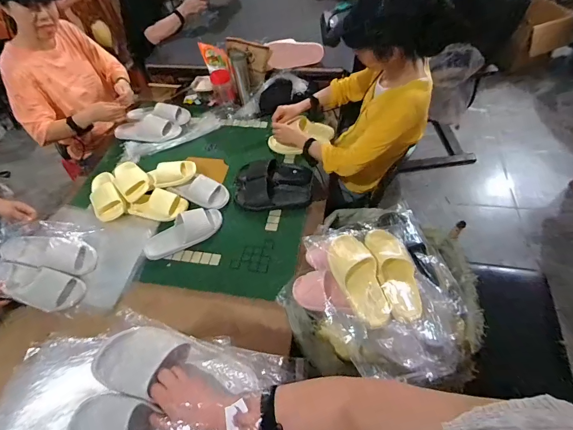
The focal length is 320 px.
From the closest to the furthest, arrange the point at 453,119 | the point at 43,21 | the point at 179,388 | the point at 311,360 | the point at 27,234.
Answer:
1. the point at 179,388
2. the point at 311,360
3. the point at 27,234
4. the point at 43,21
5. the point at 453,119

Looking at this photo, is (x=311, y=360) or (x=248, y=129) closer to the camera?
(x=311, y=360)

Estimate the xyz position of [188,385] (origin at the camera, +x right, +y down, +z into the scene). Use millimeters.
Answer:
(-158, 276, 520)

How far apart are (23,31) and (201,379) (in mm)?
1411

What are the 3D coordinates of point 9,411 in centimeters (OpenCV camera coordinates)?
(-48.5, 34.3, 56.2)

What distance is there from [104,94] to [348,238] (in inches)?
51.68

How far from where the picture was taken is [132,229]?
108.8cm

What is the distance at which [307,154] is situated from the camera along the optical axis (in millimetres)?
1181

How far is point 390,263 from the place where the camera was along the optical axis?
2.781 feet

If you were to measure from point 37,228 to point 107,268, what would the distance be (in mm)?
266

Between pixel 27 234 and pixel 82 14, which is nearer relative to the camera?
pixel 27 234

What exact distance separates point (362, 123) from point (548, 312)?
3.076ft

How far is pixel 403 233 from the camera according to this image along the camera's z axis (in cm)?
95.1

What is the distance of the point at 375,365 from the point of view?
787 mm

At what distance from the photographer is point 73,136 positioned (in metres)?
1.323

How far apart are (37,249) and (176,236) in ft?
1.374

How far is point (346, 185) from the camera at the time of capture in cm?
132.5

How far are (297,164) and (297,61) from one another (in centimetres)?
62.3

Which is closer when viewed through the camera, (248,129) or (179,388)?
(179,388)

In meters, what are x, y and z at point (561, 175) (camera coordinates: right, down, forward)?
(1.919, -0.274, 2.240)

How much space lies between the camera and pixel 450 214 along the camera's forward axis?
75.29 inches

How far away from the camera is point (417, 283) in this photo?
85.9 cm

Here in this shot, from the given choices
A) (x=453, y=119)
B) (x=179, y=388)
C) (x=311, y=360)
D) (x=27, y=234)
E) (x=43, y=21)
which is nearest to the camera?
(x=179, y=388)
